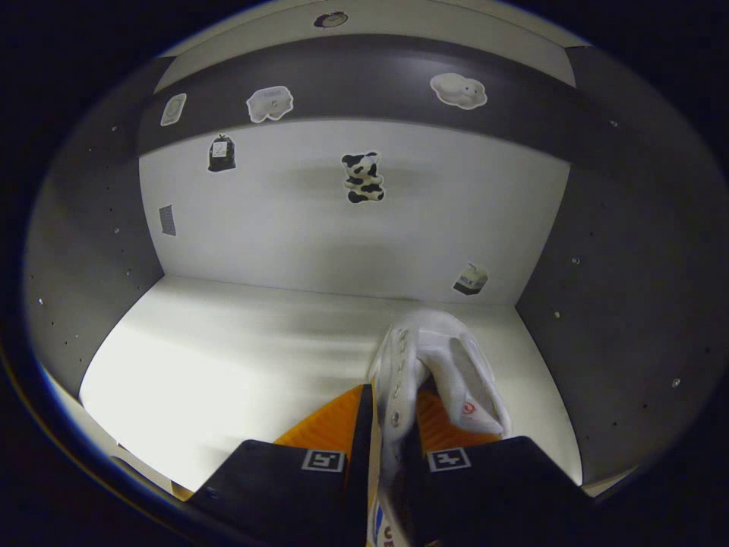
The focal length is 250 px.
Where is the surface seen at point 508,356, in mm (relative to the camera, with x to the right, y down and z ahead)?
(141, 93, 197)

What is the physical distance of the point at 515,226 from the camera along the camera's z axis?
0.214 meters

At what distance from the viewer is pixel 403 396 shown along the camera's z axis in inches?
4.22

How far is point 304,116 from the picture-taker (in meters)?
0.169

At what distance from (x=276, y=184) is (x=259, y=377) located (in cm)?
19.5

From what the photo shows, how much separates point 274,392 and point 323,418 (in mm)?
84

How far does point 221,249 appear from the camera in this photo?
0.831 feet

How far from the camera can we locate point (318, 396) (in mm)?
161

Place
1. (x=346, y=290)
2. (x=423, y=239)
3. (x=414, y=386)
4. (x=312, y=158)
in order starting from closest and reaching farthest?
(x=414, y=386) → (x=312, y=158) → (x=423, y=239) → (x=346, y=290)

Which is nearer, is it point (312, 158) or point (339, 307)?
point (312, 158)

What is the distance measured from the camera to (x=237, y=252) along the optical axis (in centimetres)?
25.5

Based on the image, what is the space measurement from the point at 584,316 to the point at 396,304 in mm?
199

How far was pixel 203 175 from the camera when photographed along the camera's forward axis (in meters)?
0.200

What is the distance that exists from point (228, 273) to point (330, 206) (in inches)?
6.45

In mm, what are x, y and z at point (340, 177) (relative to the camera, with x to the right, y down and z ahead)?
(-23, -98, 204)

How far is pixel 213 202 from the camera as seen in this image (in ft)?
0.717

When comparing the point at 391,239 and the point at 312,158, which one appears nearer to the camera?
the point at 312,158

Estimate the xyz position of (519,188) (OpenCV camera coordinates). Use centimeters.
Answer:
(14.9, -9.6, 19.0)

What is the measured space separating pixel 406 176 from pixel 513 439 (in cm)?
22.1

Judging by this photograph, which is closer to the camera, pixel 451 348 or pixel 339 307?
pixel 451 348

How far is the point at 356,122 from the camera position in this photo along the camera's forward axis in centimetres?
17.2

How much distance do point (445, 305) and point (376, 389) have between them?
16.8cm

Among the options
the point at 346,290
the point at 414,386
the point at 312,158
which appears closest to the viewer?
the point at 414,386
